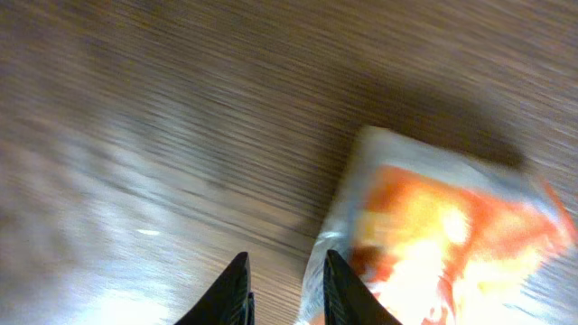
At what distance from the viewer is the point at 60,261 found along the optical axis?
15.3 cm

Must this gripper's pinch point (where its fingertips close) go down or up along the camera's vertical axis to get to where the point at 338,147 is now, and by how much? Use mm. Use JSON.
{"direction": "up", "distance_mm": 39}

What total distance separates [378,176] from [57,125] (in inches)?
5.17

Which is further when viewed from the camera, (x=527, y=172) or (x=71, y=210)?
(x=71, y=210)

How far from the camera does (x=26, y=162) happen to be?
134 mm

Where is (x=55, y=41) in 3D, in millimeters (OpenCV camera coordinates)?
(-88, -46, 109)

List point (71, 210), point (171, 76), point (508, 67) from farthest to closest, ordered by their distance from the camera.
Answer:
point (71, 210) > point (171, 76) > point (508, 67)

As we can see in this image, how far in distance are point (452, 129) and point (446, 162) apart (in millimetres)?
10

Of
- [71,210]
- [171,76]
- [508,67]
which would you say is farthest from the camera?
[71,210]

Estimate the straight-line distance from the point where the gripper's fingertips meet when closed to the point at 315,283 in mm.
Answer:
26

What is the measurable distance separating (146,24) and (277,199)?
2.99 inches

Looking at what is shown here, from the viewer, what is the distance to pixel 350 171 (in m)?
0.098

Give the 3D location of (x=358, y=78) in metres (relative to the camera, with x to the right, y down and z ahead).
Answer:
(0.021, -0.026, 0.089)

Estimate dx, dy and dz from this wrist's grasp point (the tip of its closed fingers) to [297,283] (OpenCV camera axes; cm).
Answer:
(0.4, 1.6, 2.6)

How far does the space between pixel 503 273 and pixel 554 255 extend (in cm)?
1.7

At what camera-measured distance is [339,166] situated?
100mm

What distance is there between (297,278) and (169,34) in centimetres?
10.3

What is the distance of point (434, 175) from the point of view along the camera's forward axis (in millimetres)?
85

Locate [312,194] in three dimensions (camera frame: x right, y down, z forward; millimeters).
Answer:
(8, 11, 106)

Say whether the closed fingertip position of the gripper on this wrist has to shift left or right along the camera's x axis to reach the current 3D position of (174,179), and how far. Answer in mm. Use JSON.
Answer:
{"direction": "left", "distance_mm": 45}

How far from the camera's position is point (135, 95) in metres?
0.109

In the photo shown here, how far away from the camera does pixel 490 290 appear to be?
9.8cm

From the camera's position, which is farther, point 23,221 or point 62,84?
point 23,221

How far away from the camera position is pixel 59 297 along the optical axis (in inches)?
6.45

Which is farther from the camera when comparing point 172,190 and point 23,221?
point 23,221

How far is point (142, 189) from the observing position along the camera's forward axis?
0.124 meters

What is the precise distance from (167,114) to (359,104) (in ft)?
0.228
